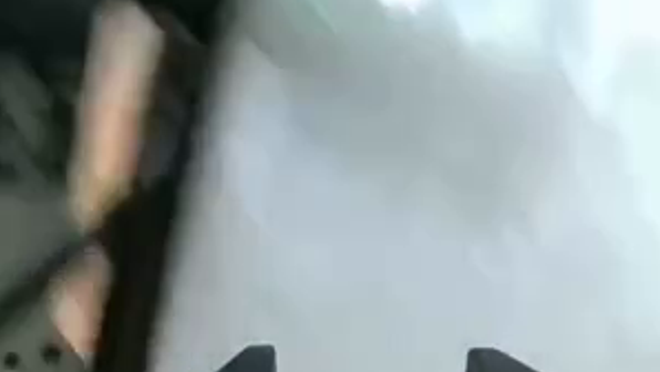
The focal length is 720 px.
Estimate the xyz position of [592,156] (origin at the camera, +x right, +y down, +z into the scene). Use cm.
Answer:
(11.7, -1.3, 32.7)

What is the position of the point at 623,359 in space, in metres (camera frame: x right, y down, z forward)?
(0.124, 0.074, 0.300)

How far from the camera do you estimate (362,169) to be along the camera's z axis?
437 mm

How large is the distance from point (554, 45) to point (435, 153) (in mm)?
84

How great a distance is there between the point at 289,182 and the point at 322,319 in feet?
0.325

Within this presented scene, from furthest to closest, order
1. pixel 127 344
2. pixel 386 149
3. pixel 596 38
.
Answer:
pixel 127 344, pixel 386 149, pixel 596 38

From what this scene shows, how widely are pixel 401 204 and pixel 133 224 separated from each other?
28.1 cm

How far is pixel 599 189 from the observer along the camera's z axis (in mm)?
321

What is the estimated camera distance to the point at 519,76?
1.187ft

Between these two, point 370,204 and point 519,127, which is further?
point 370,204

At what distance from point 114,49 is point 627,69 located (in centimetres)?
22.1

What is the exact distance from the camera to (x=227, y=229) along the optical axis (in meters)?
0.538

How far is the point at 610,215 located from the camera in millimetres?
316

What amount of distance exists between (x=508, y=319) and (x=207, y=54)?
321 mm

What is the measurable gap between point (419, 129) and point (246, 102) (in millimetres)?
176

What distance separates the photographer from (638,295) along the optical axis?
11.81 inches

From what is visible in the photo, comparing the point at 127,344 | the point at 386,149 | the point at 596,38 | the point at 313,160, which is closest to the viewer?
the point at 596,38

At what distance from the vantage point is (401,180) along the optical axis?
41.2 centimetres

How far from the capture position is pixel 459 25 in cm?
39.6

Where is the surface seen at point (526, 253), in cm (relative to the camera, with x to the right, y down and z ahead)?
(9.3, 3.3, 34.4)

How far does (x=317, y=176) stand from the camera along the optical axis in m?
0.467

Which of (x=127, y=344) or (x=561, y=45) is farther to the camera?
(x=127, y=344)

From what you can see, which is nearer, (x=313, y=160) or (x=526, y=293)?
(x=526, y=293)
